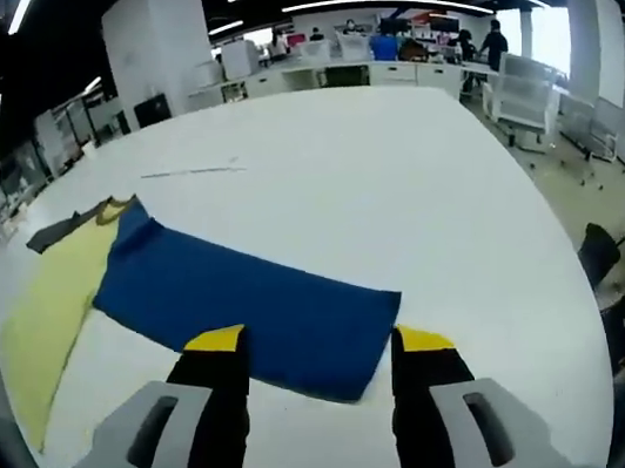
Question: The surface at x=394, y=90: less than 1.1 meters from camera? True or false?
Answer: true

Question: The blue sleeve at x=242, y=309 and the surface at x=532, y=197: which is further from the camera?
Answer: the surface at x=532, y=197

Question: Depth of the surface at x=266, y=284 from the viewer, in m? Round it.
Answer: 0.20 meters

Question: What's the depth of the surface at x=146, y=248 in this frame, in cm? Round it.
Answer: 27 centimeters

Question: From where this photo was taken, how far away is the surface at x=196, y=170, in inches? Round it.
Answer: 17 inches

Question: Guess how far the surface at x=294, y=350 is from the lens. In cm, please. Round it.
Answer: 16 centimeters

